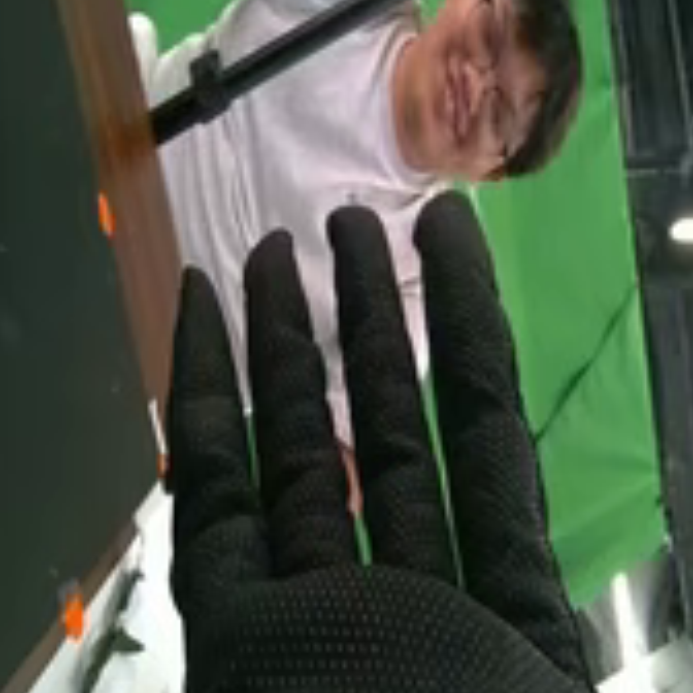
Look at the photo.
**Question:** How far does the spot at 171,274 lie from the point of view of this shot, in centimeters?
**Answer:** approx. 42.4 cm

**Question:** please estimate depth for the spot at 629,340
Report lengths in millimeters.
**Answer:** approx. 1273 mm

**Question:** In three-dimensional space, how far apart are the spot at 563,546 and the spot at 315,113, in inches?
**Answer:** approx. 41.8 in

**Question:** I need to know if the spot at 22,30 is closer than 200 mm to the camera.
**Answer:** nope

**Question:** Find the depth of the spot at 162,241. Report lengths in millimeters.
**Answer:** approx. 420 mm

